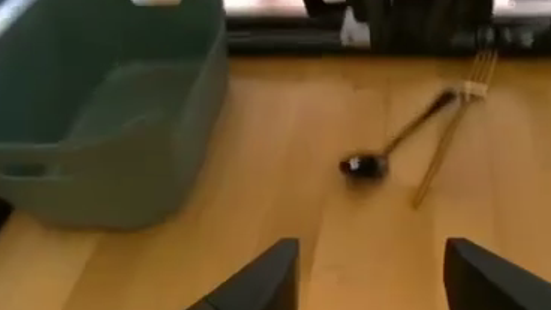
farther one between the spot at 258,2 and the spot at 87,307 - The spot at 258,2
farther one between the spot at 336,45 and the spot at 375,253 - The spot at 336,45
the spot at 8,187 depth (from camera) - 390 mm
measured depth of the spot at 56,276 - 405 mm
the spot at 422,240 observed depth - 369 mm
